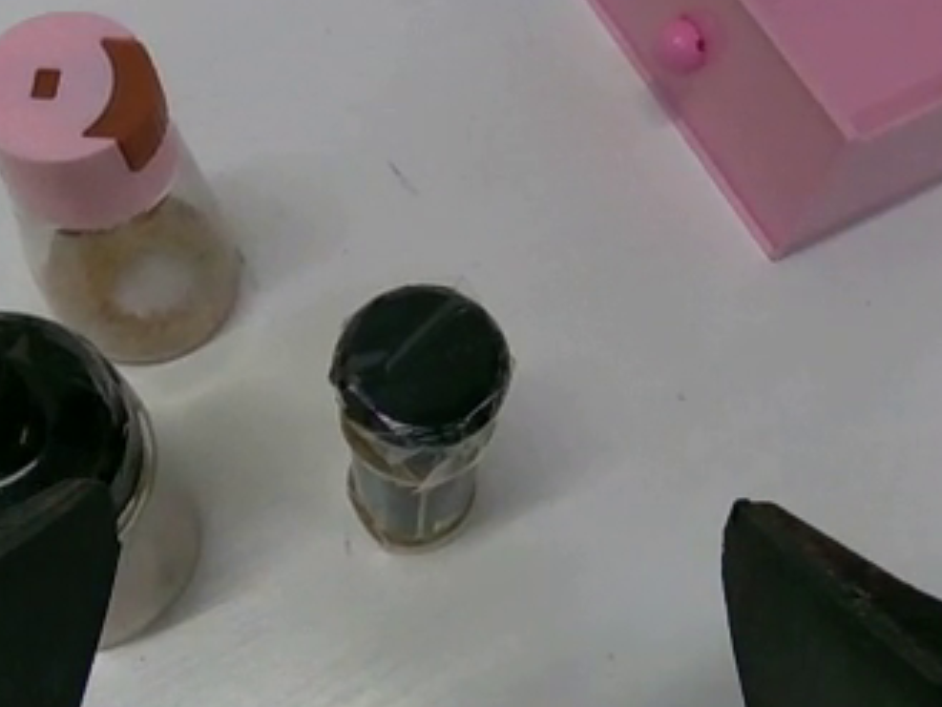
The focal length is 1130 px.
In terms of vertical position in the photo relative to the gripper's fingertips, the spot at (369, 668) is further down.
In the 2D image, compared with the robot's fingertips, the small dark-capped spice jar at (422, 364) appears higher.
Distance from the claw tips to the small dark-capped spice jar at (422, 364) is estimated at 0.112 metres.
